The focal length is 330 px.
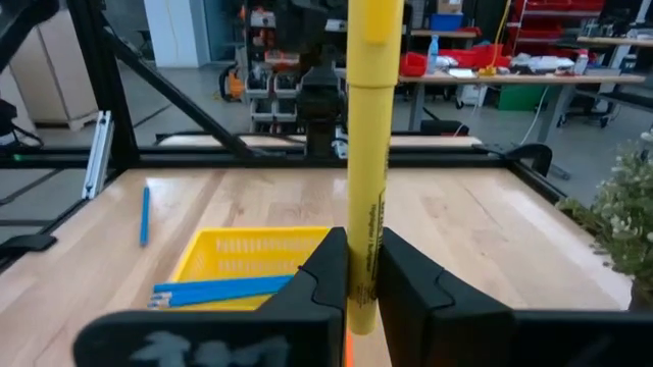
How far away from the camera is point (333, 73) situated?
565mm

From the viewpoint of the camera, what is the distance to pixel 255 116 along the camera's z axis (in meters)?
2.202

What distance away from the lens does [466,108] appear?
4143 mm

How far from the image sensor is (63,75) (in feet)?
10.331

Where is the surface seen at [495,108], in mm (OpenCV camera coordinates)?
(2097, -962, 4114)

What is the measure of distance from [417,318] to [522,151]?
67.1 cm

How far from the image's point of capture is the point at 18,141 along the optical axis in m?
0.621

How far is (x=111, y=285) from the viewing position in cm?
34.4

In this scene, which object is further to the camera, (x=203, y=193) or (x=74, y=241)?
(x=203, y=193)

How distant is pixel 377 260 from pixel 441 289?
2.7 cm

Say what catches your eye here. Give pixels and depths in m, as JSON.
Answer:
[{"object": "thin yellow plastic marker", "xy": [364, 162], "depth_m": 0.079}]

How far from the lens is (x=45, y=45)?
9.728 ft

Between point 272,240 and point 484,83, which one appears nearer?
point 272,240

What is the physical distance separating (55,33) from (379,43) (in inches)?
163.07

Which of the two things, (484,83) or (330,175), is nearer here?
(330,175)

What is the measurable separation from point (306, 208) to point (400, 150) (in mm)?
267

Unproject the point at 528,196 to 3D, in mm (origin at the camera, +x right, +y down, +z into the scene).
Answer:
(329, 18, 540)

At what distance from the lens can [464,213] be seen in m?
0.487
